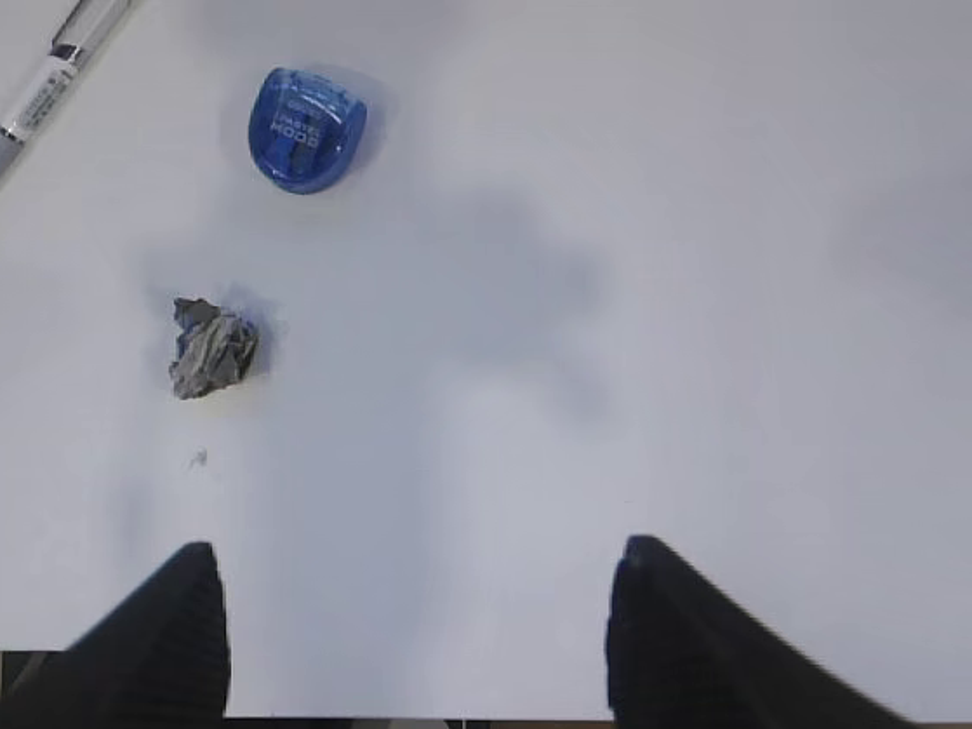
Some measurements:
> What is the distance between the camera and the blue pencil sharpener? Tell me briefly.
Close to 29.6 cm.
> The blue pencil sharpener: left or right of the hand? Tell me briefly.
Going by the photo, left.
